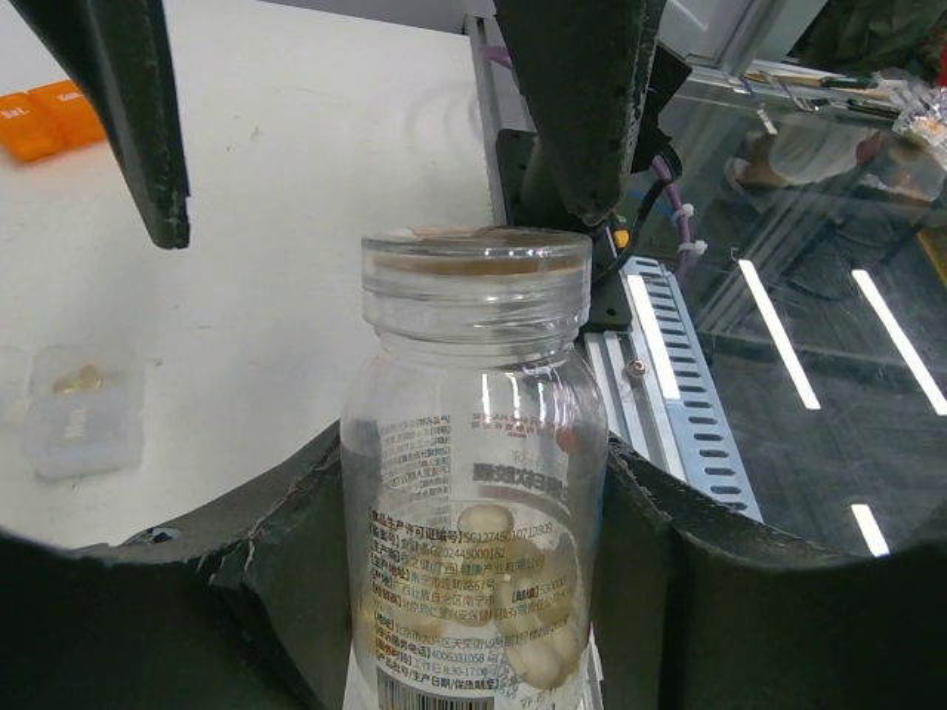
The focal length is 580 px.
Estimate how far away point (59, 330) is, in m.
0.286
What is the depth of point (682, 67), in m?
0.303
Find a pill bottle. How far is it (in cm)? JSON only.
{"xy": [475, 425], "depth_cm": 9.3}
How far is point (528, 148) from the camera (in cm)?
45.4
